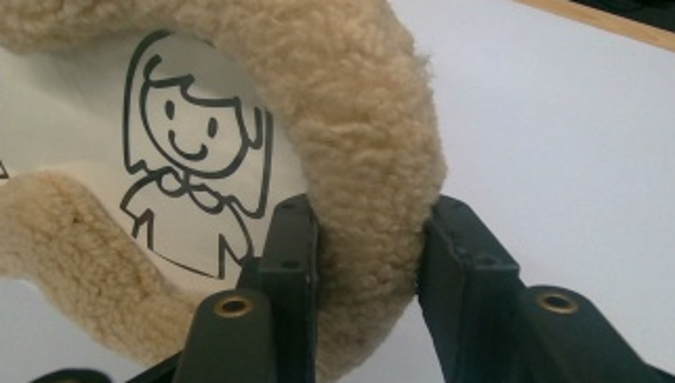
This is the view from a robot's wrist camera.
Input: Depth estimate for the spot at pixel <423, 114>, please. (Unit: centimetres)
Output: 8.7 cm from the camera.
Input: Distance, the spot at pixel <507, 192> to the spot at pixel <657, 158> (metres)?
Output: 0.111 m or so.
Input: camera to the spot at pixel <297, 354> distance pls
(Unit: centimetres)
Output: Around 7.4 cm.
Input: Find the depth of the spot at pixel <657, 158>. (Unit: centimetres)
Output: 28.3 cm or so.
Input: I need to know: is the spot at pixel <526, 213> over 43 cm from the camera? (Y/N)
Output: N
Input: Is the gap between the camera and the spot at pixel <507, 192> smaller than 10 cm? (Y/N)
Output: N
